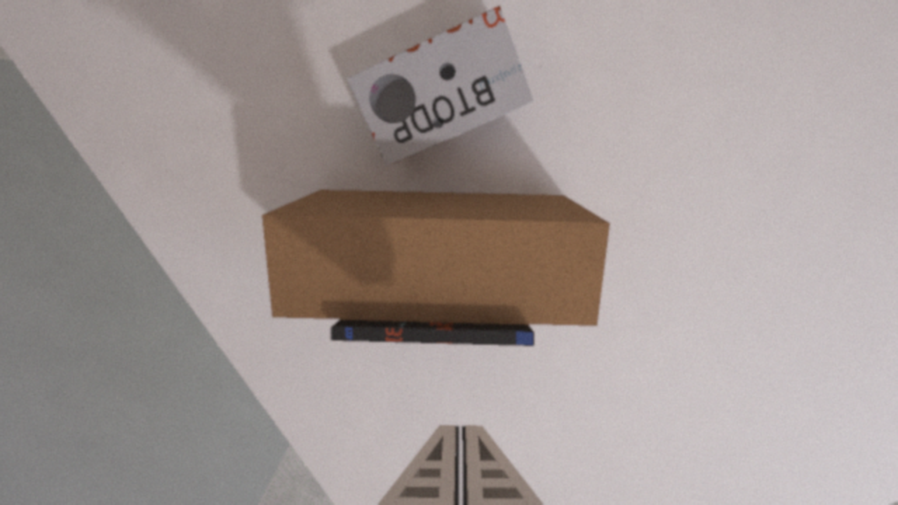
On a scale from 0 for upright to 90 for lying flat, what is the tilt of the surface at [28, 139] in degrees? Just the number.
0
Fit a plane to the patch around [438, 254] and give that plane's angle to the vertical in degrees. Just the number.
90
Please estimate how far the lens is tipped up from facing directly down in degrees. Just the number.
16
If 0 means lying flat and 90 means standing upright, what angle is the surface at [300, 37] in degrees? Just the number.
0
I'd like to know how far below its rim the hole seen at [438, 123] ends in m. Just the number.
0.005
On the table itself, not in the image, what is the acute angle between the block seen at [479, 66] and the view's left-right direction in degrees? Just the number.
23
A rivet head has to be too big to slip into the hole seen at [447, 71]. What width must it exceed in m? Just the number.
0.008
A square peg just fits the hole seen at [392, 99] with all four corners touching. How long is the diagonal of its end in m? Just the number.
0.022
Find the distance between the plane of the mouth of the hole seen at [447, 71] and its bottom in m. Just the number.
0.012
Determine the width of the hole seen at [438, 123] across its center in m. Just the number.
0.005
